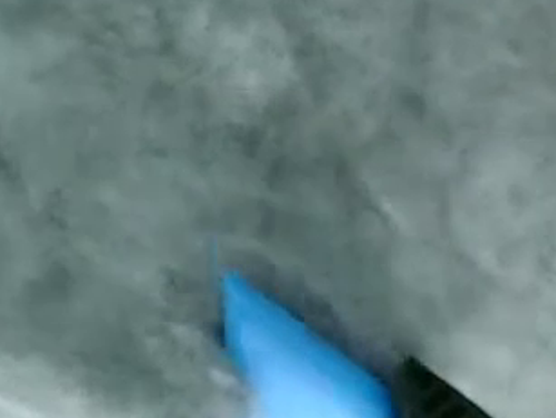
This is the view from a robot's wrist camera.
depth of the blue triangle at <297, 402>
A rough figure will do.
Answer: Somewhere near 0.10 meters.
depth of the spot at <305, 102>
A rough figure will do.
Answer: Somewhere near 0.10 meters.
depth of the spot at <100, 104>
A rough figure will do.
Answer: Somewhere near 0.09 meters.
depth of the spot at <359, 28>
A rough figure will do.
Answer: Somewhere near 0.09 meters.
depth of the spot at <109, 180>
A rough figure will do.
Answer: Somewhere near 0.10 meters.
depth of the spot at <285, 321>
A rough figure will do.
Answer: Somewhere near 0.10 meters.
